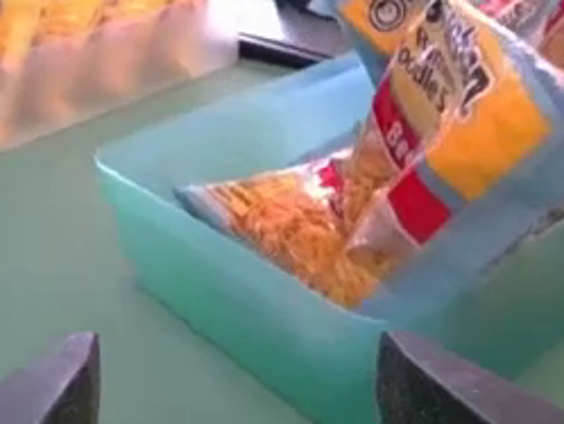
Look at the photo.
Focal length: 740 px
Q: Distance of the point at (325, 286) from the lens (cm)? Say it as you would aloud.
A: Thirty centimetres.
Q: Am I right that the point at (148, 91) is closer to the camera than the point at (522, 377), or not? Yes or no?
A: No.
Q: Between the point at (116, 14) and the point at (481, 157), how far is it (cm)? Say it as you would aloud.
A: Forty-four centimetres.
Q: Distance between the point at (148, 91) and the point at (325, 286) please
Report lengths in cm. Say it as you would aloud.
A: Thirty-six centimetres.
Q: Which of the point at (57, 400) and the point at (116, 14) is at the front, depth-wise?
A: The point at (57, 400).
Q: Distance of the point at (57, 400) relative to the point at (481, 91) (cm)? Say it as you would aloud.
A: Seventeen centimetres.
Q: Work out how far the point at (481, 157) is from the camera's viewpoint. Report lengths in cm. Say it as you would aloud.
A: Twenty-one centimetres.
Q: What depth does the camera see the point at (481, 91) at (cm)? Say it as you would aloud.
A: Twenty-one centimetres.
